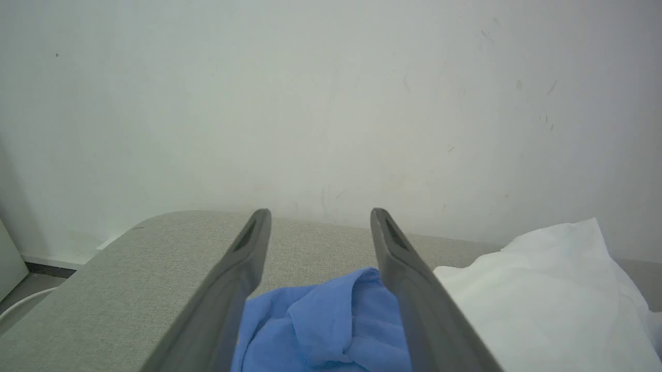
Estimate the distance between the camera and the bunched blue cloth at pixel (321, 331). Measure in inches. Number only. 7.5
Identify the one closer to the camera: the point at (137, 238) or the point at (312, 128). point at (137, 238)
What's the z-distance of the point at (606, 215) from the camera? Measure in inches. Number only. 21.4
What's the camera depth reading for the point at (597, 319)? Measure in inches. Number only. 9.1
Could you estimate how far the point at (367, 99) is from the camera? Measure in inches. Number only. 18.3
